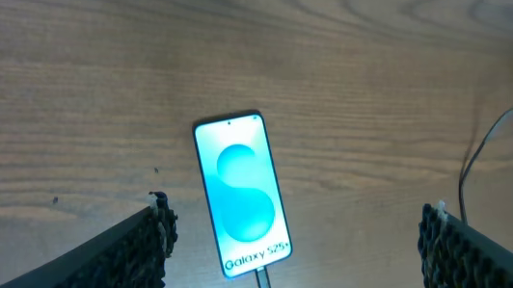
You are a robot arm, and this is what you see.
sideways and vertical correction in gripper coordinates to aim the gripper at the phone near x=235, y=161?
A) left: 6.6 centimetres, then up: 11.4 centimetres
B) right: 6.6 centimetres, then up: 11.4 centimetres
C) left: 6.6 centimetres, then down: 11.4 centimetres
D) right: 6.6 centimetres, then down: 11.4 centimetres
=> C
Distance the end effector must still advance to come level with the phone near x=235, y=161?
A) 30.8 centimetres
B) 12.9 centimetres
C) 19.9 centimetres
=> C
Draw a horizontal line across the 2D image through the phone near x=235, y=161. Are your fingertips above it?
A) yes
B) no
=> B
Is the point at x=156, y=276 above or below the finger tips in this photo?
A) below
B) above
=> A
